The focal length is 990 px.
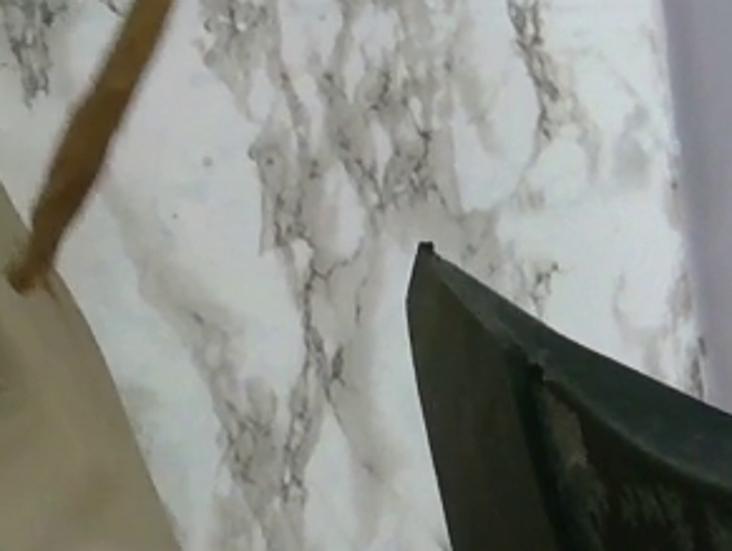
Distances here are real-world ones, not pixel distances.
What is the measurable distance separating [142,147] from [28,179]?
51 mm

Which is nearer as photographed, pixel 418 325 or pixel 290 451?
pixel 418 325

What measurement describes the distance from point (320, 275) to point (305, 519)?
108mm

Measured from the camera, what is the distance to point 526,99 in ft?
1.650

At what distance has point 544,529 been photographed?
0.100 m

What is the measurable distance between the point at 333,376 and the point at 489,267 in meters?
0.095

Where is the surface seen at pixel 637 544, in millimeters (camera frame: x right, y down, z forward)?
(20, 20, 80)

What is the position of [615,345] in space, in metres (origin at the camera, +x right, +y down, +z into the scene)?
(0.121, 0.033, 0.523)

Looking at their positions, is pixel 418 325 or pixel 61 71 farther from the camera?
pixel 61 71

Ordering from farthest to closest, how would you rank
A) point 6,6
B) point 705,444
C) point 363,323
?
point 363,323 > point 6,6 > point 705,444

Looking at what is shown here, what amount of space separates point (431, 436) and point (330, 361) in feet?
1.038

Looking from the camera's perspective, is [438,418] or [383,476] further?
[383,476]

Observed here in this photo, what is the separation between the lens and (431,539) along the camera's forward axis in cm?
47.9

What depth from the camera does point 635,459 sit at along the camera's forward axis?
0.083m

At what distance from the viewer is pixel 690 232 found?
0.543 metres

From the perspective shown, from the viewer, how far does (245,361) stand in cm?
44.1

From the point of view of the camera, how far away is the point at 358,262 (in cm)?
46.4

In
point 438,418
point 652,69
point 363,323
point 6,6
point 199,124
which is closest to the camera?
point 438,418

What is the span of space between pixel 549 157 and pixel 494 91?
44 mm

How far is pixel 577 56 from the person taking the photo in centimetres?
51.6

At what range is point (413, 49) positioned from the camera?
47.7 cm

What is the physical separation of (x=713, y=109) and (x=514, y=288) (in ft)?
0.465

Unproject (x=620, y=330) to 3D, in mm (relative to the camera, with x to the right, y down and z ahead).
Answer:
(124, 26, 524)
